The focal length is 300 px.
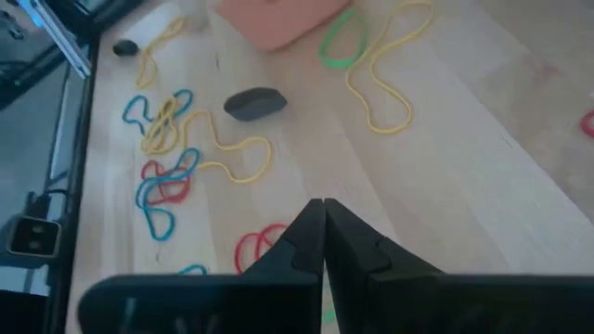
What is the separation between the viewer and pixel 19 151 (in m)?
0.509

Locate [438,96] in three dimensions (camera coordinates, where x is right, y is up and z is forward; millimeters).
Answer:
(107, 53, 225)

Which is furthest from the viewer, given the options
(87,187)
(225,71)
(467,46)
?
(87,187)

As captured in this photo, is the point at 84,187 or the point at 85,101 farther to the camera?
the point at 85,101

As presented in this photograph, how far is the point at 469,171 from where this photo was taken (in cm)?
19.4

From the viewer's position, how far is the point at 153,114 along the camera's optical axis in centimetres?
37.9

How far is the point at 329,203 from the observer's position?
0.101m

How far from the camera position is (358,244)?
0.236ft

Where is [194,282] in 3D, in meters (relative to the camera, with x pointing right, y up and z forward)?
(-0.012, -0.013, 0.035)

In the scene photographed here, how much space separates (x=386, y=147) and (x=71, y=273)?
0.351 meters

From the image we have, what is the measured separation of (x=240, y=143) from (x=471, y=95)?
0.197 meters

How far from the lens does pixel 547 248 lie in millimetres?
162

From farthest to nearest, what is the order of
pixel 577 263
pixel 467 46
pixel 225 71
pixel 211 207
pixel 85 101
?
pixel 85 101 → pixel 225 71 → pixel 211 207 → pixel 467 46 → pixel 577 263

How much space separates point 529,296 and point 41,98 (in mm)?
743

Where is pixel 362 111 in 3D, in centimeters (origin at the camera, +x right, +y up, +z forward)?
(5.5, 4.5, 24.8)

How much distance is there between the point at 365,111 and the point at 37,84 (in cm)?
68.6

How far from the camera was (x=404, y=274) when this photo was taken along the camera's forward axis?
59 millimetres

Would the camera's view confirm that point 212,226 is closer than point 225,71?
Yes

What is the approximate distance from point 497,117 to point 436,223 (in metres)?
0.083

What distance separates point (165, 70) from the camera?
41.1 cm

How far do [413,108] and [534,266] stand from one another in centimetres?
12.6

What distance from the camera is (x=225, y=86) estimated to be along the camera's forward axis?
1.112 ft

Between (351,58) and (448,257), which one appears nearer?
(448,257)
